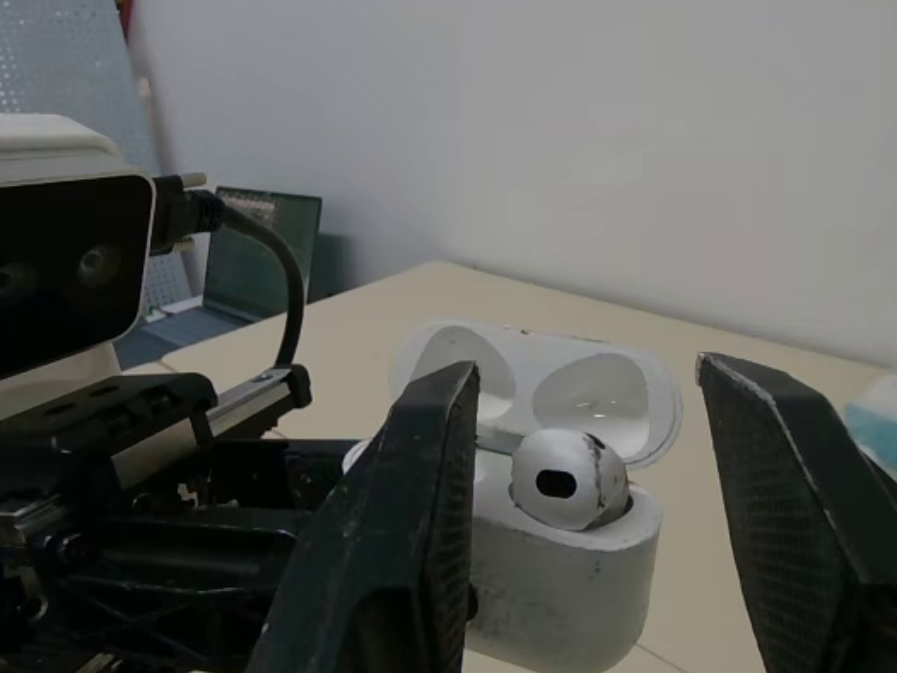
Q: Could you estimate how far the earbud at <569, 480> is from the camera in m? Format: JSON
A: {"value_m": 0.098}
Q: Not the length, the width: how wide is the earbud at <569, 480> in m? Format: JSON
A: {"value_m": 0.017}
